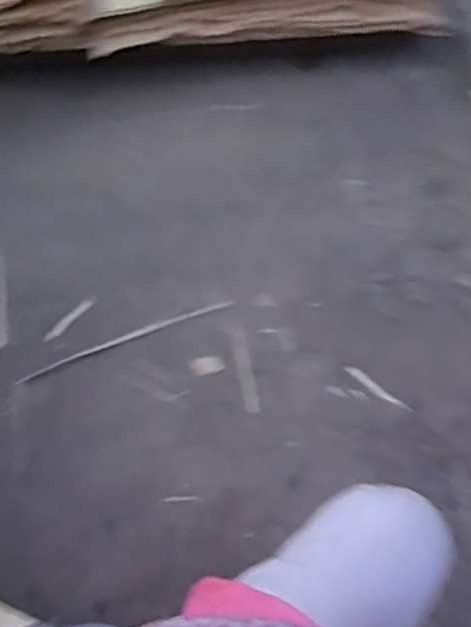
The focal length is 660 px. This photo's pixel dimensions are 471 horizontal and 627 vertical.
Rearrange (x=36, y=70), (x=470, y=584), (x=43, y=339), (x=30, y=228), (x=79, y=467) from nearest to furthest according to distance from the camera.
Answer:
(x=470, y=584)
(x=79, y=467)
(x=43, y=339)
(x=30, y=228)
(x=36, y=70)

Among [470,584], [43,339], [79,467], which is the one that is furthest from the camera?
[43,339]

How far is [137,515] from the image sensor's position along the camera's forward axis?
108.9cm

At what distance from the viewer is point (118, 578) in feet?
3.462

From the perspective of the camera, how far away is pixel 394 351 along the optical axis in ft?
4.146

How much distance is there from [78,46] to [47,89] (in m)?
0.137

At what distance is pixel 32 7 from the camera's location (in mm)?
1614

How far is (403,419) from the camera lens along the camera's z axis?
3.920 ft

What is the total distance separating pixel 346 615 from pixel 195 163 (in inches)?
46.89

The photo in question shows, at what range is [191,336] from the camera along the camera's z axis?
1298 millimetres

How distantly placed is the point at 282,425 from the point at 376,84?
3.296ft

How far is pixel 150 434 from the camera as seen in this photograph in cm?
116.8

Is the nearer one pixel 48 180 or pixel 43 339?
pixel 43 339

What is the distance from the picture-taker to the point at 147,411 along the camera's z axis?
1193 mm

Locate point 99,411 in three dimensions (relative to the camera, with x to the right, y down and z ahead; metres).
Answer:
(-0.244, 0.175, 1.198)

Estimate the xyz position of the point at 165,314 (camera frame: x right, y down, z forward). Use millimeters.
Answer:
(-142, 1, 1350)

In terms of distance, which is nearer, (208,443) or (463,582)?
(463,582)

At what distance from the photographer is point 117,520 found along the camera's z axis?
1090 millimetres

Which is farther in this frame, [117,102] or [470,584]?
[117,102]

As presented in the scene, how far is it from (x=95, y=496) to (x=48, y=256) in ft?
1.877

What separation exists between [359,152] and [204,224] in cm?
43.3

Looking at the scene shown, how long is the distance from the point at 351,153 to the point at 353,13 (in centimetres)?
36.9

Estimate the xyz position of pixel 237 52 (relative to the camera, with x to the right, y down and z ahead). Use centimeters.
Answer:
(0.4, -71.1, 179.6)
